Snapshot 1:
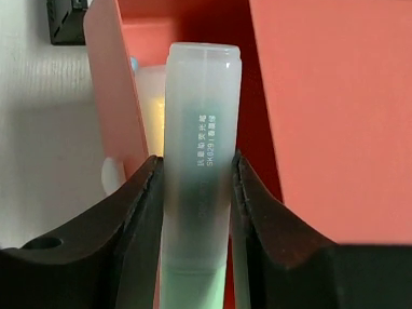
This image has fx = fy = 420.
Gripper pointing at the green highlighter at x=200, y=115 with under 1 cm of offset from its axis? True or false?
false
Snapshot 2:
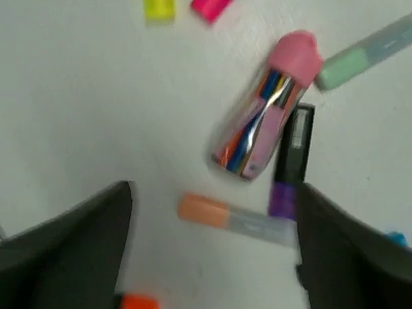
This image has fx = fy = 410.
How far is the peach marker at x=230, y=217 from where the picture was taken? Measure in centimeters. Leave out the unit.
36.9
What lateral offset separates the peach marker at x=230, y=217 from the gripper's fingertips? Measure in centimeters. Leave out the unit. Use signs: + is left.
-0.6
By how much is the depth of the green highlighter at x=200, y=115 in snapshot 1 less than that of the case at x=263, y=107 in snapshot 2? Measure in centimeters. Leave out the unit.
19.8
